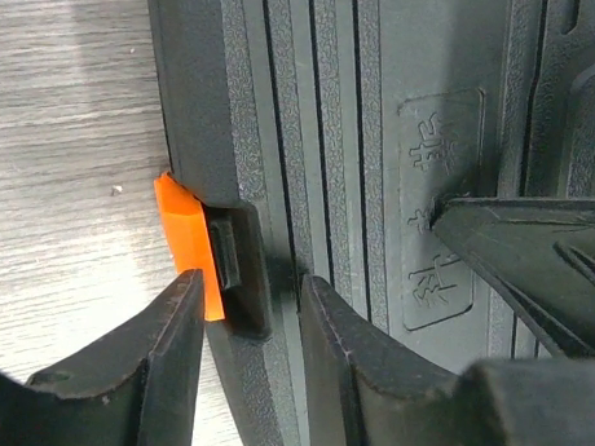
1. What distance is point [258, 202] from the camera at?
~13.4 centimetres
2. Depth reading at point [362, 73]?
~13.4 centimetres
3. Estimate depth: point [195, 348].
~13.4 centimetres
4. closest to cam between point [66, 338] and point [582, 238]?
point [582, 238]
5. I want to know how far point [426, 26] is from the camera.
~13.7 centimetres
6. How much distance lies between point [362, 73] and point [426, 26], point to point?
~2.2 centimetres
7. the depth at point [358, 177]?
~14.6 centimetres
